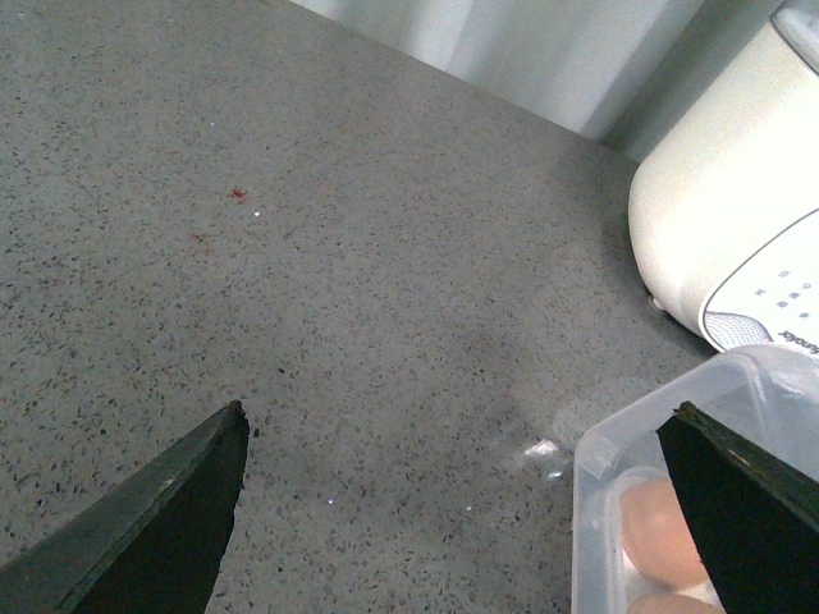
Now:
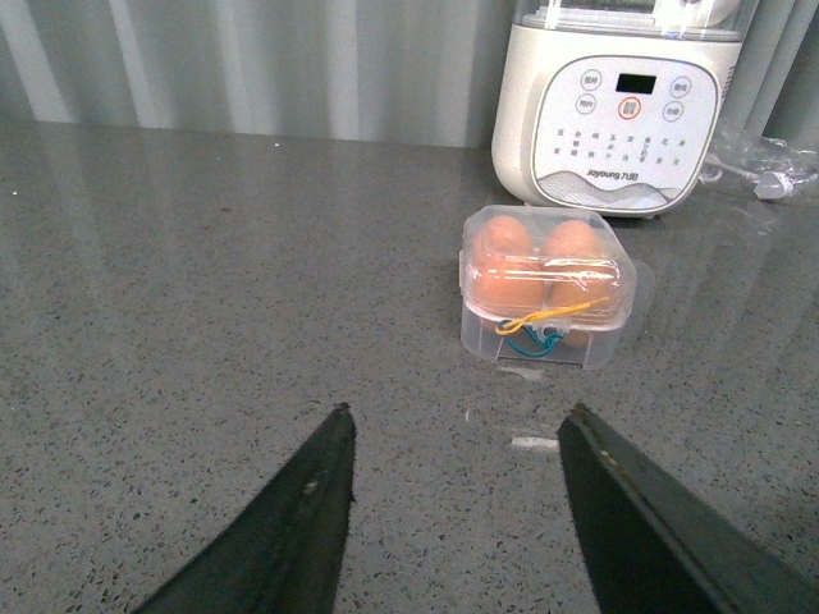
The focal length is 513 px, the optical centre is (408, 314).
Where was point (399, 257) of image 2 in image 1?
[485, 401]
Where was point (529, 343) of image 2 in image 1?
out of view
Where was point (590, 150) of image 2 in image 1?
[806, 310]
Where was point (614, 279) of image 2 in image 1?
out of view
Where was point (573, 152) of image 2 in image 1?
[782, 304]
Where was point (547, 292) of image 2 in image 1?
out of view
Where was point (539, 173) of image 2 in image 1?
[712, 307]
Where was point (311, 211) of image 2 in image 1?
[364, 236]
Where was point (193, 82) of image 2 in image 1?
out of view
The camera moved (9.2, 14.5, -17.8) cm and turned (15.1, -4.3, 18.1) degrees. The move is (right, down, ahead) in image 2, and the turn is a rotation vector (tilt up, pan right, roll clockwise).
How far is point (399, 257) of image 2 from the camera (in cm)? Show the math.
In image 1: (485, 401)
Lens distortion: small
Without the rotation = (485, 401) rotated by (-15.1, 4.3, -18.1) degrees = (580, 512)
Disparity in y = 512 - 257 = 255 px
Pixels from centre = 512 - 314 = 198 px
Depth = (focal length * move down - pixels from centre * move ahead) / disparity = (513 * 14.5 - 198 * (-17.8)) / 255 = (7438.5 - (-3524.4)) / 255 = 10962.9 / 255 = 43.0 cm
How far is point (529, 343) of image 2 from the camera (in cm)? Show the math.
In image 1: out of view, so can't triangulate
Depth ~ 30.8 cm
